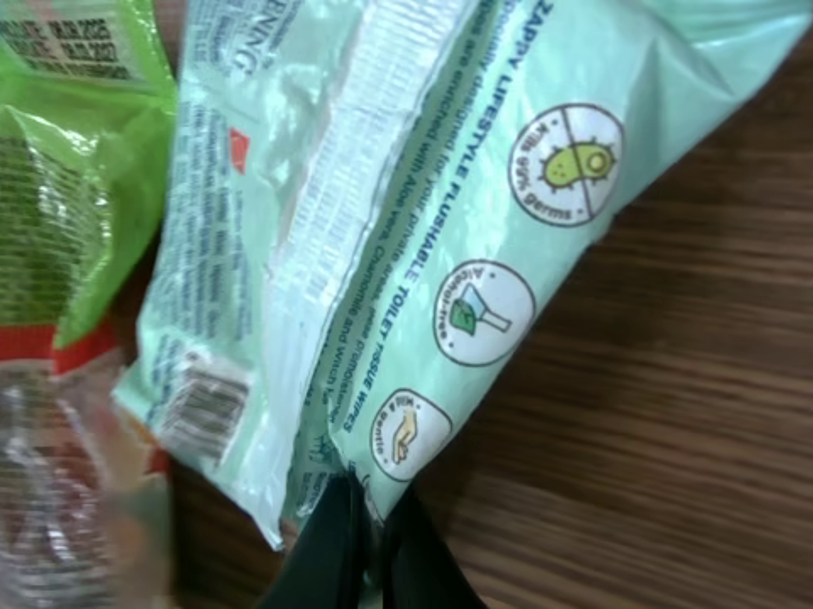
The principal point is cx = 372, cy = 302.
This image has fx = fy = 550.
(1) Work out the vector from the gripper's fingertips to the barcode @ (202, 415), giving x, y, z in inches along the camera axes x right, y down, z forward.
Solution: -1.2, -0.6, 0.2
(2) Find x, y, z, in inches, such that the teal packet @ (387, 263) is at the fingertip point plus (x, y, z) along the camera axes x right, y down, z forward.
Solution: 0.1, -1.6, -1.0
